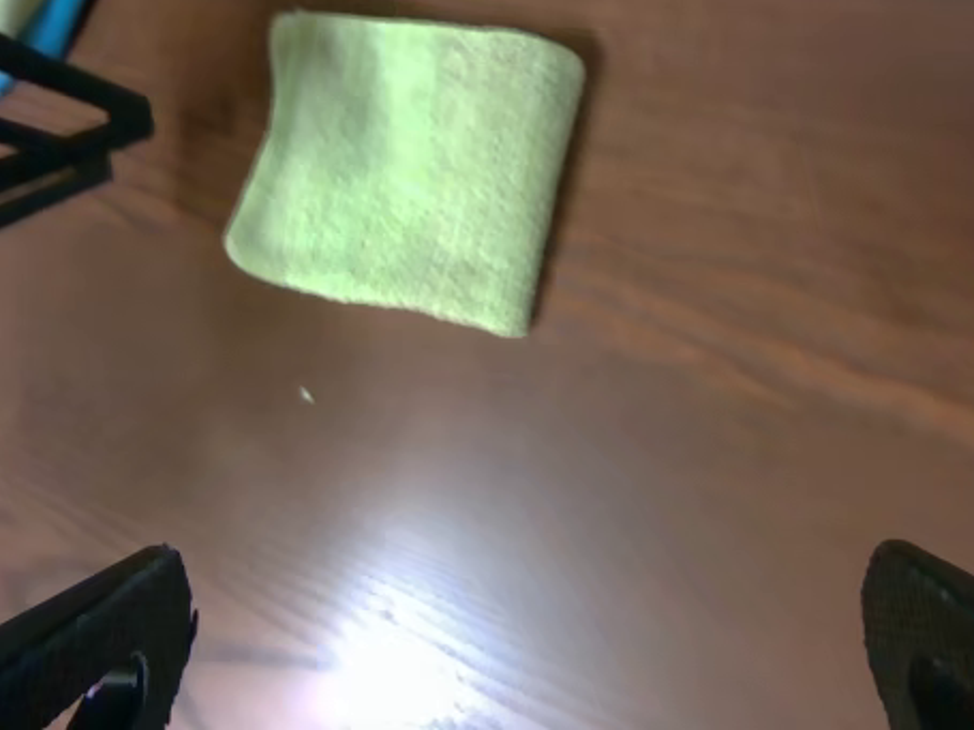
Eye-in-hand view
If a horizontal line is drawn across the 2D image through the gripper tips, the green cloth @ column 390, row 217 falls above it.
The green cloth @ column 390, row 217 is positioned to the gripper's left.
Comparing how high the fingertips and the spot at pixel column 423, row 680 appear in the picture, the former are higher.
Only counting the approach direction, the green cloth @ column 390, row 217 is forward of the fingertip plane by 250 mm.
